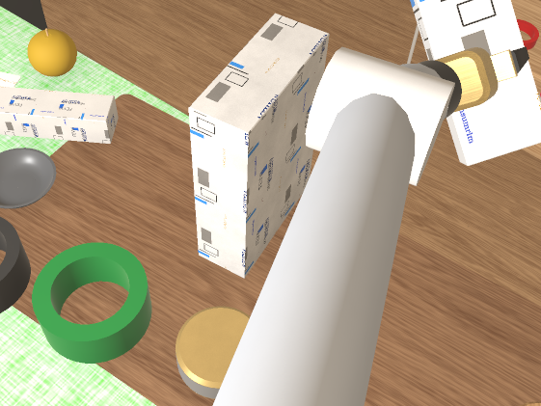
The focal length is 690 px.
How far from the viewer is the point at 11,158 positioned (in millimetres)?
812

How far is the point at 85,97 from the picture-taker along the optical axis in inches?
33.10

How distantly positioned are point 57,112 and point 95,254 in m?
0.22

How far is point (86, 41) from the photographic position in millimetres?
2091

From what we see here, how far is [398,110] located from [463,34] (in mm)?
286

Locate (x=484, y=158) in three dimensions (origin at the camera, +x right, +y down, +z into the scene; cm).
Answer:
(22.0, -4.6, 70.8)

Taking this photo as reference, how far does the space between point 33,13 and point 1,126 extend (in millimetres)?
1253

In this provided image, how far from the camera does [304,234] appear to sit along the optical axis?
0.34m

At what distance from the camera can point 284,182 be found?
28.52 inches

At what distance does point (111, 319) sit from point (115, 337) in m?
0.02

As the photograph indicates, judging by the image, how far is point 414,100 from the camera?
0.45m

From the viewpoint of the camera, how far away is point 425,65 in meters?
0.56

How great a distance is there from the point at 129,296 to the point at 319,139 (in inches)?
11.29

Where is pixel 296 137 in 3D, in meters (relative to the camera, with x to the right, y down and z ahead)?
(0.026, -0.066, 0.692)

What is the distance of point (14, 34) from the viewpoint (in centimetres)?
97.0

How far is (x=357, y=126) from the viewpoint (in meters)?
0.42

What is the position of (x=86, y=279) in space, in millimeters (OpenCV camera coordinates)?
(-193, 80, 721)
